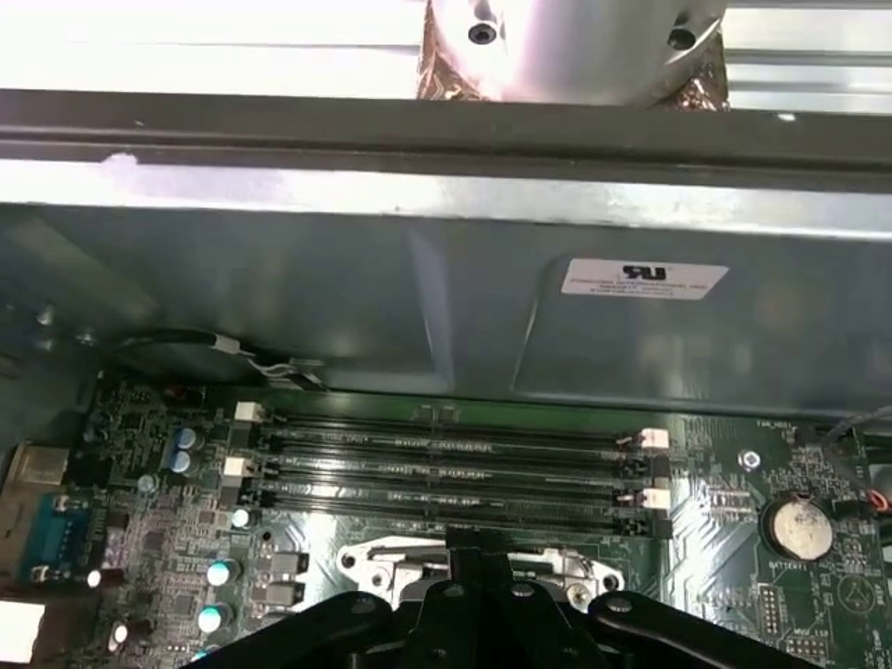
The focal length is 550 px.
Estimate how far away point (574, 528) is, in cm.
20.1
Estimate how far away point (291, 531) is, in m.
0.207
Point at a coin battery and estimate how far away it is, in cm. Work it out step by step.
Position in the image: (802, 527)
Endpoints: (776, 553), (816, 505)
Span in pixels = √((816 − 776)² + (553 − 505)²) = 62 px
True span ≈ 2.3 cm
Distance from the camera = focal length × true span / span in pixels = 550 × 2.3 / 62 = 20.4 cm
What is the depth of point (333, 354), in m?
0.184
